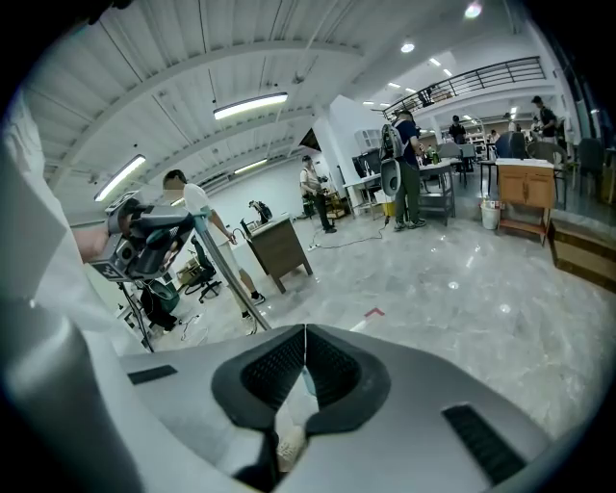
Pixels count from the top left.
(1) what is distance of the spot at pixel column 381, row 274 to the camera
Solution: 1.27 m
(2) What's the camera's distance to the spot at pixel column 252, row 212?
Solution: 4.60 m
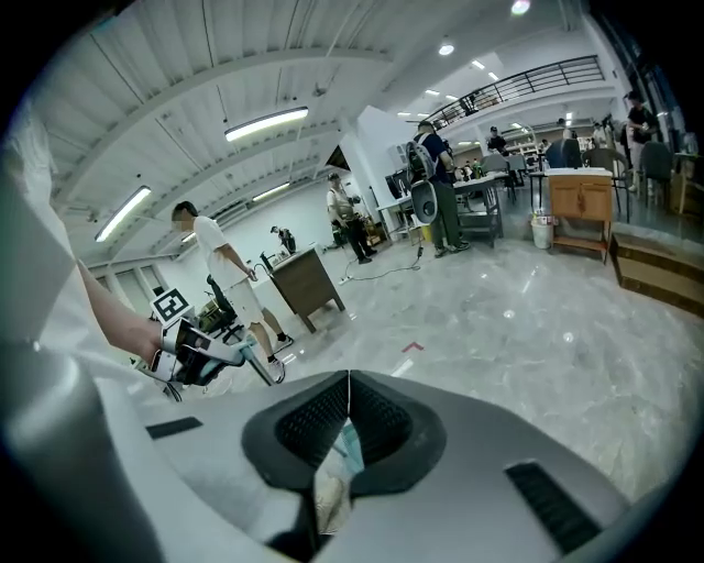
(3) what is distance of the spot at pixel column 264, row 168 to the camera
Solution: 3.21 m
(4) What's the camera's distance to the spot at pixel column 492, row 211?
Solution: 1.55 m
